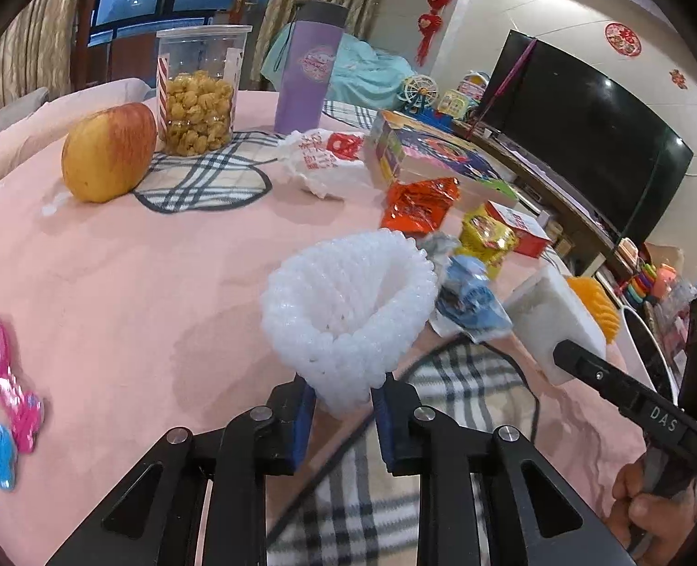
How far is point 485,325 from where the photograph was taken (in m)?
0.153

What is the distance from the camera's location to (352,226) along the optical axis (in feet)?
0.712

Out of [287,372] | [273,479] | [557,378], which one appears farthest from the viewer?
[557,378]

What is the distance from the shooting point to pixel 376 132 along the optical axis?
1.201ft

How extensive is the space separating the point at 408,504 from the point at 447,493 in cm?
7.3

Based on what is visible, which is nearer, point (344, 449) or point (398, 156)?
point (344, 449)

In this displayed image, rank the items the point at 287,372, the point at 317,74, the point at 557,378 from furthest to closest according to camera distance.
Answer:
the point at 317,74 → the point at 557,378 → the point at 287,372

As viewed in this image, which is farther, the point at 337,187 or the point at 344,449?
the point at 337,187

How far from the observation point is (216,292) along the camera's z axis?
14.2 cm

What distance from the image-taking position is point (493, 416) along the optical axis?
0.136 m

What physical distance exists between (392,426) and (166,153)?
31.4 centimetres

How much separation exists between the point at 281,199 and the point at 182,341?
140 mm

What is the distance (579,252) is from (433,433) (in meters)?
1.585

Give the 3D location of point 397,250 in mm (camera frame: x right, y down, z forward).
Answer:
(21, -14, 117)

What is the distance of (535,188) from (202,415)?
1.507 m

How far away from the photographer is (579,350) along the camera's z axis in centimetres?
12.7

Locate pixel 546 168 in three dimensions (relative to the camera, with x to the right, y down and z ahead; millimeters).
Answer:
(1041, -605, 1123)

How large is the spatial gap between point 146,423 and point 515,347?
0.232 m

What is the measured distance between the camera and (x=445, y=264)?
15.2 cm

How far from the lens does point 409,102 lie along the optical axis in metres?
1.556

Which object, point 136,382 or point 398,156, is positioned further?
point 398,156

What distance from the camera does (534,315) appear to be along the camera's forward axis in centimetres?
15.1

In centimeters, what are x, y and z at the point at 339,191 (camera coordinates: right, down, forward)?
(-0.7, -7.3, 21.7)
